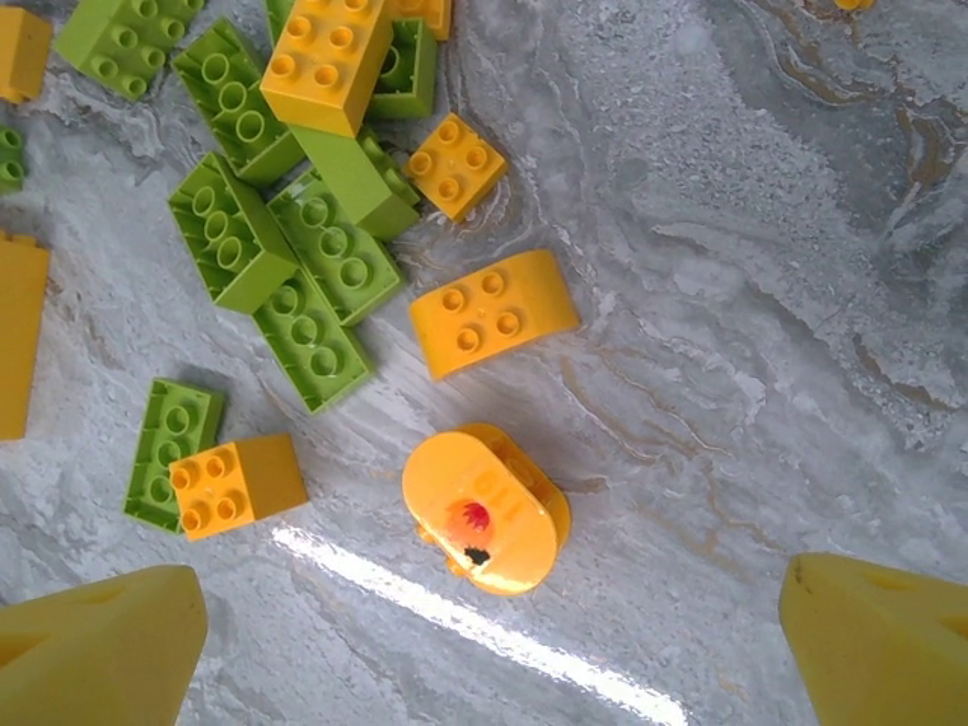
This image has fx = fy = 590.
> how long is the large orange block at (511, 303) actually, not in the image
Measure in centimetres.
6.1 cm
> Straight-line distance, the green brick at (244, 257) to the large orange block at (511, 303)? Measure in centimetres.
10.7 cm
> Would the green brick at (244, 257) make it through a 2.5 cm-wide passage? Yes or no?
No
